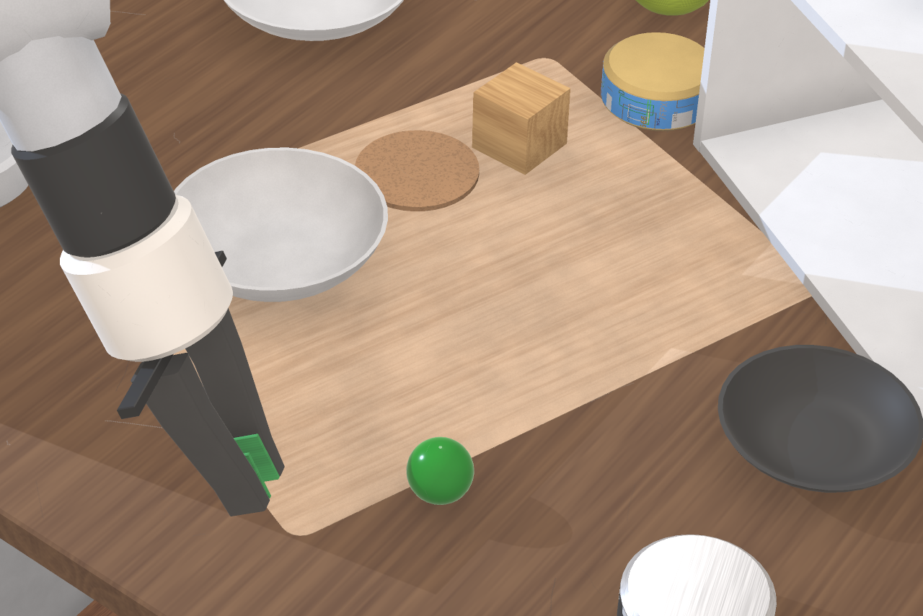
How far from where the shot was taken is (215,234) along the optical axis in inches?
50.61

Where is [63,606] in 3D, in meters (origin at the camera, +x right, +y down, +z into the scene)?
(-0.405, 0.303, 1.923)

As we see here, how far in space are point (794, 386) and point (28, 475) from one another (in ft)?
1.55

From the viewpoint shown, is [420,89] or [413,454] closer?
[413,454]

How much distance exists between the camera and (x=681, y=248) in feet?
4.25

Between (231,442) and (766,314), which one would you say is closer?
(231,442)

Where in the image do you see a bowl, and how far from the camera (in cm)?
(820, 418), 117.1 cm

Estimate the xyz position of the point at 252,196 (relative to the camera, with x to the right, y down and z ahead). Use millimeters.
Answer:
(-145, -77, 1307)

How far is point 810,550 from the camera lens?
1.10 meters

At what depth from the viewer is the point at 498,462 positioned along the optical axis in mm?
1145

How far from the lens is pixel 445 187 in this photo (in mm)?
1334

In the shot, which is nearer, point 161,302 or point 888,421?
point 161,302

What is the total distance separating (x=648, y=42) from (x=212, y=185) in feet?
1.16

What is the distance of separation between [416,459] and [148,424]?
17.9 centimetres

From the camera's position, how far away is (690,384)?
1.20 metres

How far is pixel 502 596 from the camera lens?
106.8 cm

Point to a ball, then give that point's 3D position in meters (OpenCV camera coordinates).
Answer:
[440,470], at (-0.012, 0.094, 1.091)

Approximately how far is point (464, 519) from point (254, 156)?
333mm

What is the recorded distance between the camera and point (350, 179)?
129.5cm
